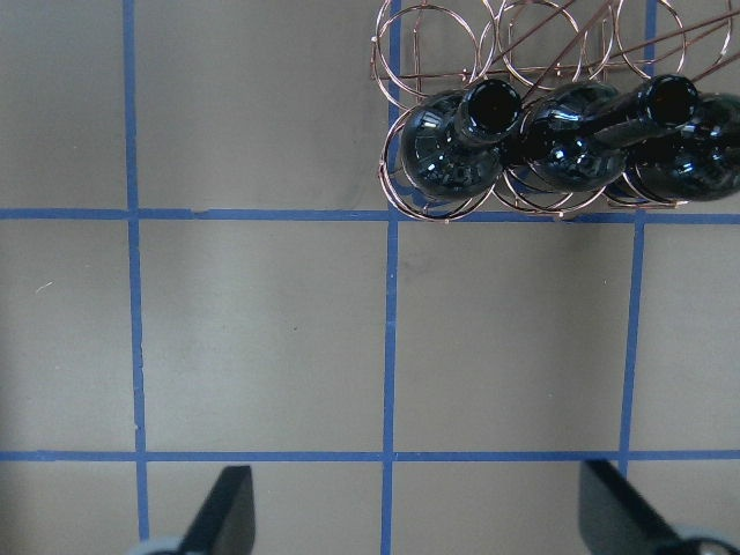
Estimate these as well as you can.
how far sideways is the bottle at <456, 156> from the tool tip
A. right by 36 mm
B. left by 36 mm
A.
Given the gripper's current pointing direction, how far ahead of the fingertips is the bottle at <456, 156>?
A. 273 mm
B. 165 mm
B.
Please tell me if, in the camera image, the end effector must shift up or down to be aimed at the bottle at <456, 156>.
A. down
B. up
B.
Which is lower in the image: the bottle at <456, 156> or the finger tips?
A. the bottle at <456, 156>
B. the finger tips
B.
